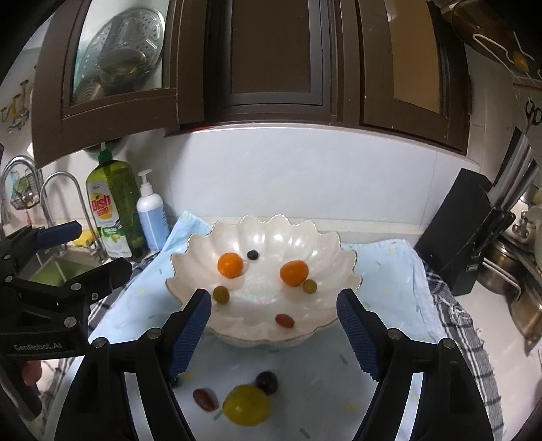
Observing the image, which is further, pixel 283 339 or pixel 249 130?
pixel 249 130

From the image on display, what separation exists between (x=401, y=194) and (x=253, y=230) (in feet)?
1.088

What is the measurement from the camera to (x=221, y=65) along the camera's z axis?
39.5 cm

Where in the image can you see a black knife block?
(464, 234)

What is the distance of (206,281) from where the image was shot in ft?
1.084

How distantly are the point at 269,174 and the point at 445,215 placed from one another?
1.192 ft

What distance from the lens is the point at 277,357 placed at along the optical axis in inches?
9.00

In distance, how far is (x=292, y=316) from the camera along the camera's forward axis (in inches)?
10.89

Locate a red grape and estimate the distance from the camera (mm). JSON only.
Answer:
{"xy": [205, 399], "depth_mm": 165}

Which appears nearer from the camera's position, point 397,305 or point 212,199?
point 397,305

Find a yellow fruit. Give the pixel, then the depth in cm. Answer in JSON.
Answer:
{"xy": [246, 404], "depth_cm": 14.4}

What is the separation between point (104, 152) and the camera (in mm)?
296

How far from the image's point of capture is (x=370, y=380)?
0.186m

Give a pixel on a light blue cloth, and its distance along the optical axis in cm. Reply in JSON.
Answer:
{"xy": [383, 268], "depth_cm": 36.0}

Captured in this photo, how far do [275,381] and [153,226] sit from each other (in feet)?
1.191

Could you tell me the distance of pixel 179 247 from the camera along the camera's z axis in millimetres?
426

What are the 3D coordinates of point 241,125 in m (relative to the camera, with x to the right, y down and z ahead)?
(-0.067, -0.219, 0.379)

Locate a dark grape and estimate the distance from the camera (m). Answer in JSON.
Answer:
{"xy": [267, 382], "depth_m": 0.183}

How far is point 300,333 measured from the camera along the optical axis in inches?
7.92

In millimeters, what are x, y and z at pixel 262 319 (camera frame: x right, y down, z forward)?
(-16, 121, 275)

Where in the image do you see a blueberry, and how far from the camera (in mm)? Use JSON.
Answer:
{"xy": [252, 254], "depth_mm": 394}

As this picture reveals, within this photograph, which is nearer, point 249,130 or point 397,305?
point 397,305

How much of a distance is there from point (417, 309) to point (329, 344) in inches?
6.83
